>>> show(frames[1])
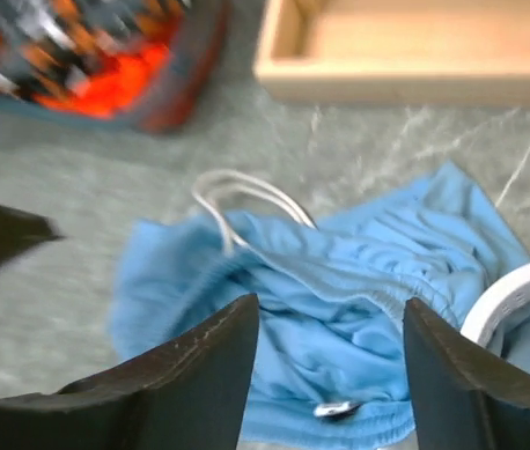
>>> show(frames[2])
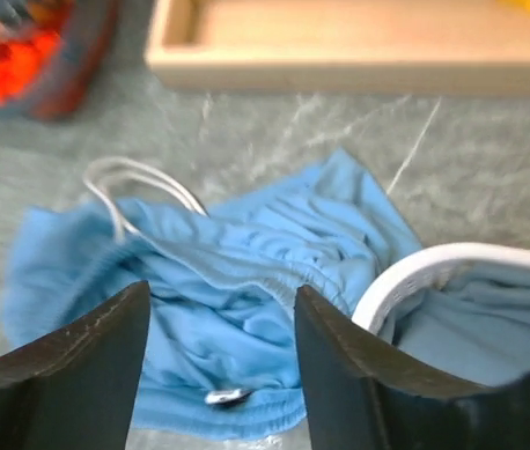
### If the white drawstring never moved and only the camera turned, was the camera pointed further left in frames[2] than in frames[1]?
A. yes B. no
B. no

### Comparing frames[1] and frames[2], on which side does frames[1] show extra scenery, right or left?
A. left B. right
A. left

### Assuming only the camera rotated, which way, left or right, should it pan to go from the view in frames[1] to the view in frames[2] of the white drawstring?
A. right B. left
A. right

